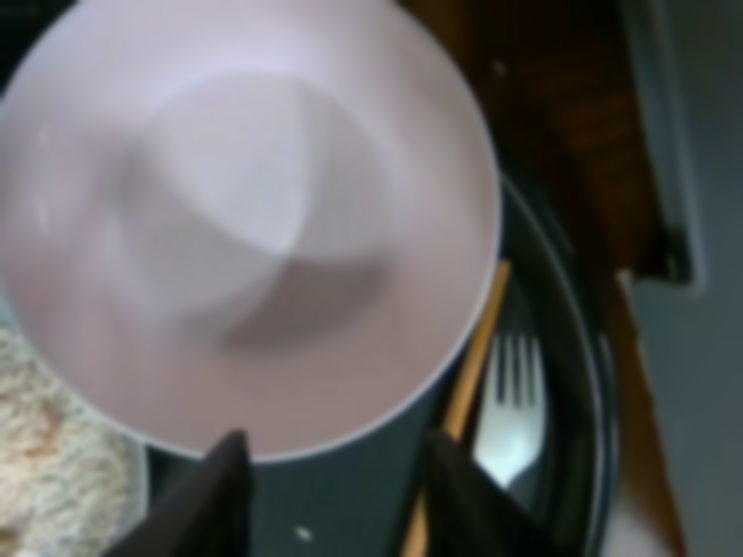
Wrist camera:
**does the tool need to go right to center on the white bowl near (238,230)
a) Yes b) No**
b

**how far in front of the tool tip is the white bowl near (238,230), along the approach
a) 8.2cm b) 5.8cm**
a

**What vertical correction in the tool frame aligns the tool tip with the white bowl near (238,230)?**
1.4cm up

